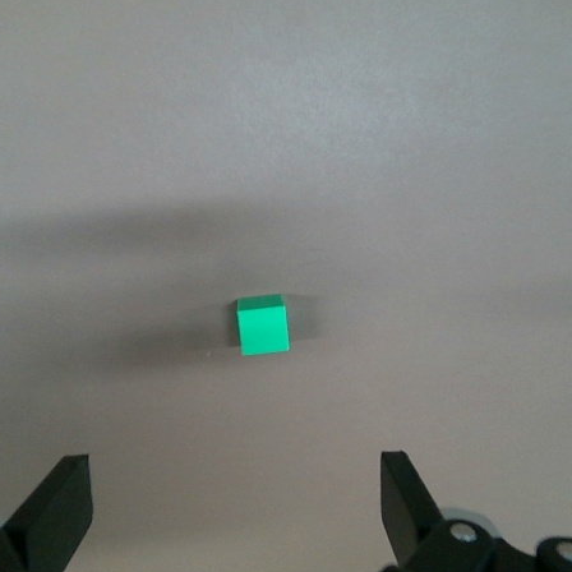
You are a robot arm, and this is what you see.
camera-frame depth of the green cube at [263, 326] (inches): 14
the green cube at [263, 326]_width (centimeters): 4
